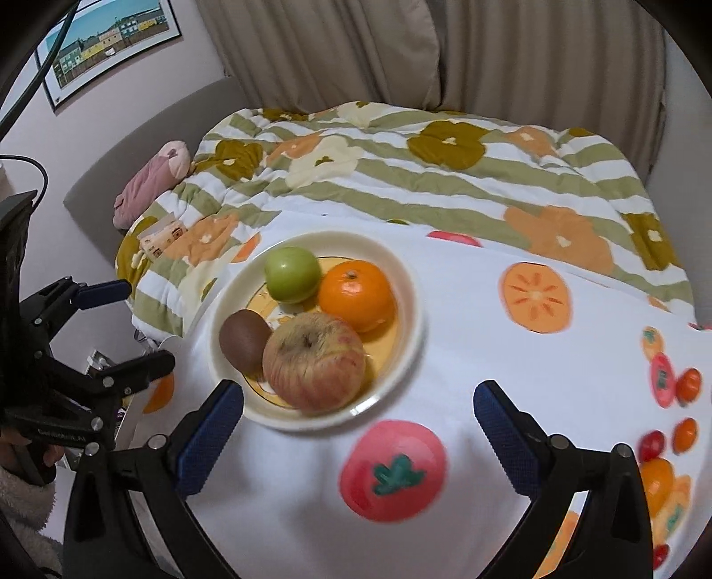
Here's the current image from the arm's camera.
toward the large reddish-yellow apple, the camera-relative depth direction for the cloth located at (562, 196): closer
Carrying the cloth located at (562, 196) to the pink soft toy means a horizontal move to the left in the frame.
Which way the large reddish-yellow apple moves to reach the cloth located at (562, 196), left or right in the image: right.
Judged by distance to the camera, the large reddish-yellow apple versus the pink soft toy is closer.
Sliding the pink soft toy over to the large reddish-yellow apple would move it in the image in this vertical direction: down.
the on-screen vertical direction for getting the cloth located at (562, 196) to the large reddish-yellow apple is down
